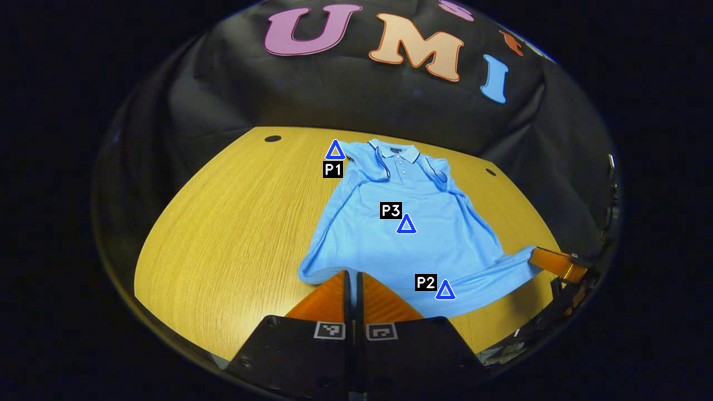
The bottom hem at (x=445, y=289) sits 0.193 metres from the camera.
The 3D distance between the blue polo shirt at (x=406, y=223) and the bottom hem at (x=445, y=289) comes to 0.140 metres.
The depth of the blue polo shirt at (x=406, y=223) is 0.289 metres.
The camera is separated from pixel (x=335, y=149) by 0.466 metres.
